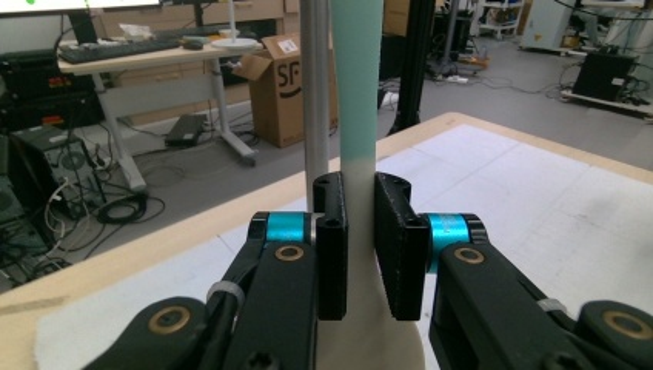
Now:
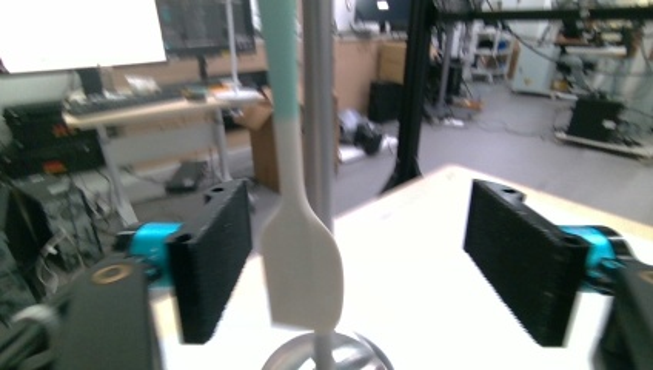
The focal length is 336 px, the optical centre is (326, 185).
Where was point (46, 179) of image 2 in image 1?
[44, 127]
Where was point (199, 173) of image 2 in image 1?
[198, 126]
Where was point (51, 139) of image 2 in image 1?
[46, 89]
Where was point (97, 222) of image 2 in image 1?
[99, 172]
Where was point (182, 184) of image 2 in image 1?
[181, 137]
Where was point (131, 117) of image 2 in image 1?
[126, 64]
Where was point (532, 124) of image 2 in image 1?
[538, 81]
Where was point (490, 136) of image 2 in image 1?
[494, 93]
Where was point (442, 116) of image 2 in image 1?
[446, 72]
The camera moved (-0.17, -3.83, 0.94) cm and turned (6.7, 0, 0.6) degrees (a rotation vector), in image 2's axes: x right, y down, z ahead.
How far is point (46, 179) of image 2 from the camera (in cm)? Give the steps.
In image 1: (44, 127)
Lens distortion: small
With the camera's turn undone = (44, 127) rotated by (-6.7, 0, -0.6) degrees = (47, 170)
Parallax in y = 170 - 179 = -9 px, too small to triangulate
Depth by eye ≈ 146.6 cm
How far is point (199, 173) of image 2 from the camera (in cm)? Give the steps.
In image 1: (198, 126)
Lens distortion: small
With the camera's turn undone = (198, 126) rotated by (-6.7, 0, -0.6) degrees = (199, 167)
Parallax in y = 167 - 173 = -6 px, too small to triangulate
Depth by eye ≈ 225.7 cm
